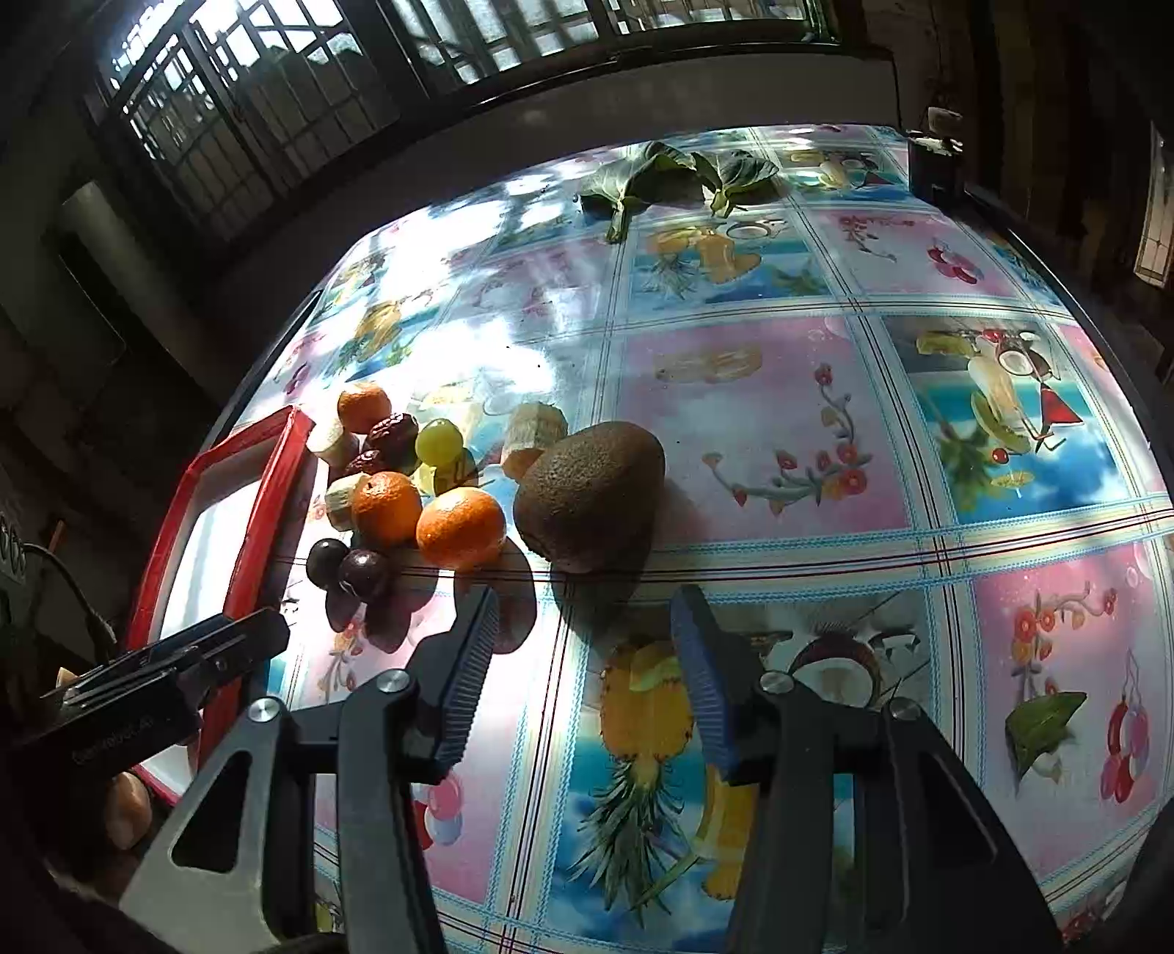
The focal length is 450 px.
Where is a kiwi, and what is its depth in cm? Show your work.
Pixel: (588, 494)
Edges: (533, 550), (652, 434)
Size in the image = √((652 - 533)² + (550 - 434)²) = 166 px
Real size ≈ 6.0 cm
Distance from the camera = focal length × real size / size in the image = 450 × 6.0 / 166 = 16.3 cm
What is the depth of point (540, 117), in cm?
94.8
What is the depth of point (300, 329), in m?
0.487
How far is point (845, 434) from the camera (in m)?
0.166
